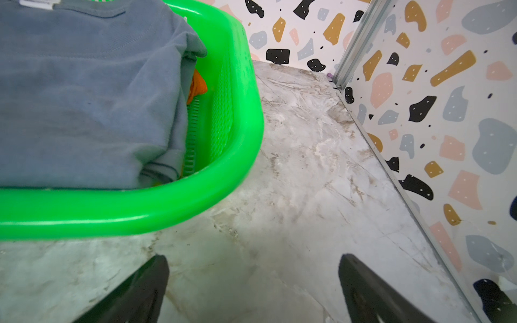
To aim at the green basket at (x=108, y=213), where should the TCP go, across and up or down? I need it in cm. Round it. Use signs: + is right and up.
[-5, +4]
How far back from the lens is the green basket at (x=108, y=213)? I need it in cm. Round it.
6
